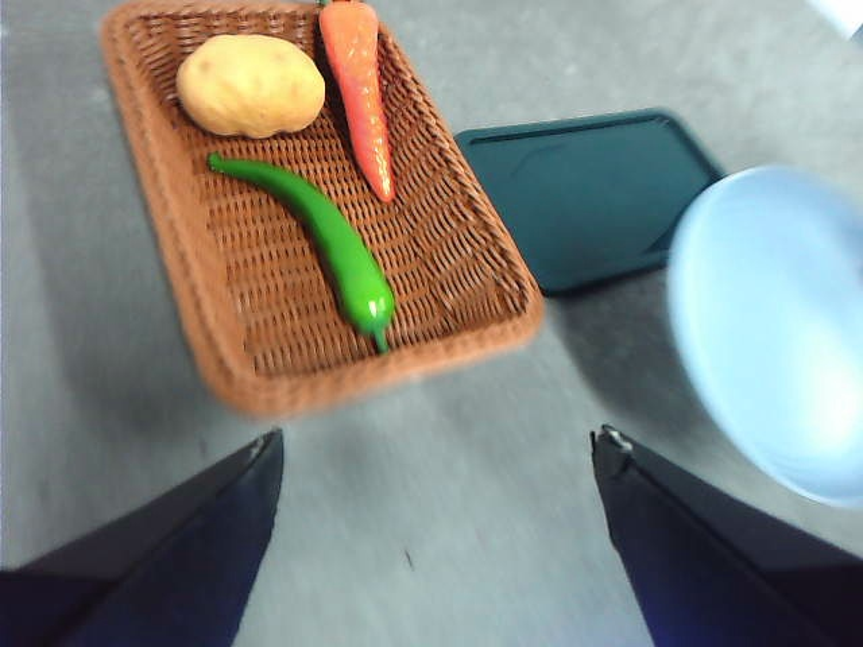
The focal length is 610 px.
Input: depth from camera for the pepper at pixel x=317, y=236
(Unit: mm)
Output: 373 mm
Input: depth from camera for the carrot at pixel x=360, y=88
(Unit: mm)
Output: 419 mm
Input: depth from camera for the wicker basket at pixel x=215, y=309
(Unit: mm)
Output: 304 mm
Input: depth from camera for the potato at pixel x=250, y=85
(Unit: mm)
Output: 383 mm
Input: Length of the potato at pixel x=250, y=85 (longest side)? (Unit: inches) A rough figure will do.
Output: 4 in
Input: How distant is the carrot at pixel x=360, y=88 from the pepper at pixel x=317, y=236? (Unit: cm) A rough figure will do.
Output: 12 cm
